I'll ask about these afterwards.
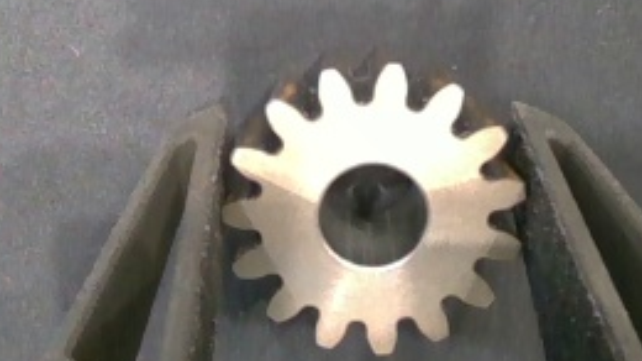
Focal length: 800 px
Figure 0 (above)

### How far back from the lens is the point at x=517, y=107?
0.124 metres.

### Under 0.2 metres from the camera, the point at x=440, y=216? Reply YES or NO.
YES.

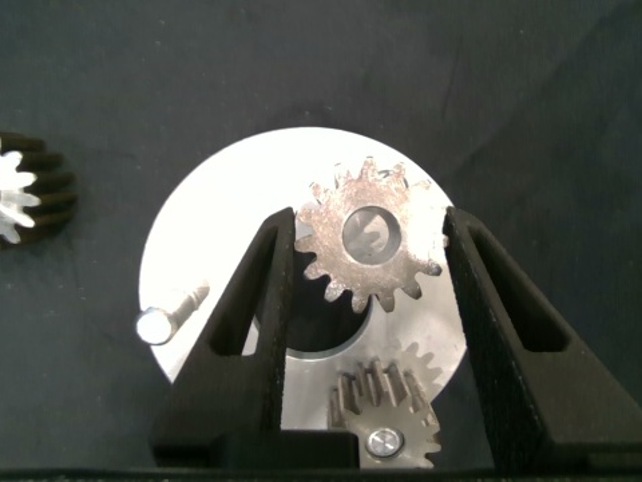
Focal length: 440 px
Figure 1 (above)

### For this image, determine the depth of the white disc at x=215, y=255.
0.175 metres.

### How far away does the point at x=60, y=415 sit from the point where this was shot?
0.196 metres.

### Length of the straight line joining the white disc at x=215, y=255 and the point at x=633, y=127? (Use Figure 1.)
0.174 metres.

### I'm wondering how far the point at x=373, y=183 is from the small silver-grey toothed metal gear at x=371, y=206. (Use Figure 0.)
0.004 metres.

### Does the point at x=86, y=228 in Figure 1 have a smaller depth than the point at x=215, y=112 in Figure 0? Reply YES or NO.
NO.

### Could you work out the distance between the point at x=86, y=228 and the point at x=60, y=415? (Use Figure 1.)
0.088 metres.

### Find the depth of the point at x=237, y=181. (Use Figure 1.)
0.168 metres.

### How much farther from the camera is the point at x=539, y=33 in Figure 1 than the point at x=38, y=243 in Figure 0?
0.023 metres.

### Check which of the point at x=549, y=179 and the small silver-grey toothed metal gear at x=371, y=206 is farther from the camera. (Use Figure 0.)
The small silver-grey toothed metal gear at x=371, y=206.

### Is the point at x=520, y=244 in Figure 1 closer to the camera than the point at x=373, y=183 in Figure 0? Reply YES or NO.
NO.

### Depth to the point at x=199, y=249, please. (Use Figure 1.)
0.174 metres.

